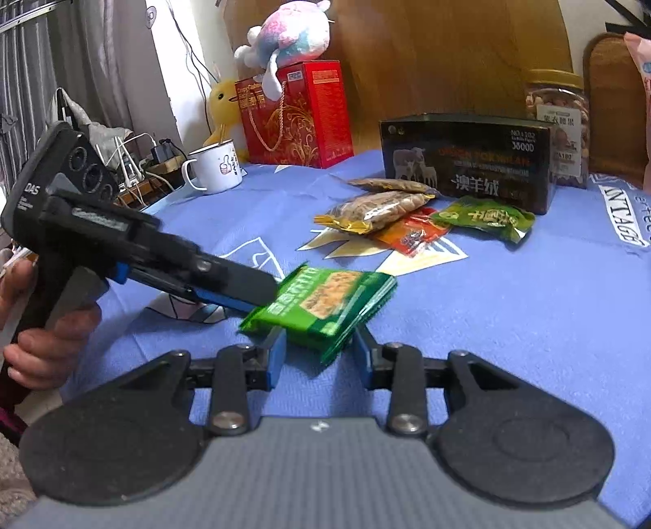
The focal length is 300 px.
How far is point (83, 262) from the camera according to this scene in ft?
0.481

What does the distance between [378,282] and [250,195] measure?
327mm

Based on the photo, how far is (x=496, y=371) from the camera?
7.0 centimetres

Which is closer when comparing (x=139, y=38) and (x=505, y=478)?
(x=505, y=478)

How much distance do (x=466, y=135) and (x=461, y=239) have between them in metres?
0.116

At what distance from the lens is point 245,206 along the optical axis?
39.5 centimetres

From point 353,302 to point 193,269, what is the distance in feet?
0.261

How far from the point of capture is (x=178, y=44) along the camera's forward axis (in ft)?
2.122

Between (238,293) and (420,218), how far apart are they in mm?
169

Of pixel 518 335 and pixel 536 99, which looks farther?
pixel 536 99

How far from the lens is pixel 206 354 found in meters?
0.175

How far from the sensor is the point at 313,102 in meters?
0.456

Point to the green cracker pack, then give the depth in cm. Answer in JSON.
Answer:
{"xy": [325, 299], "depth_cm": 15.5}

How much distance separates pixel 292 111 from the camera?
48.6cm

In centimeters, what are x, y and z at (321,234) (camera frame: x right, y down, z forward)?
(0.5, -2.3, 27.9)

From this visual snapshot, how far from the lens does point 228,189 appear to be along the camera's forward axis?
20.53 inches

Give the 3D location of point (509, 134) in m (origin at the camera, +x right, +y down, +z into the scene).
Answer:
(0.177, -0.114, 0.219)

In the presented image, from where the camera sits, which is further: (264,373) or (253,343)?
(253,343)
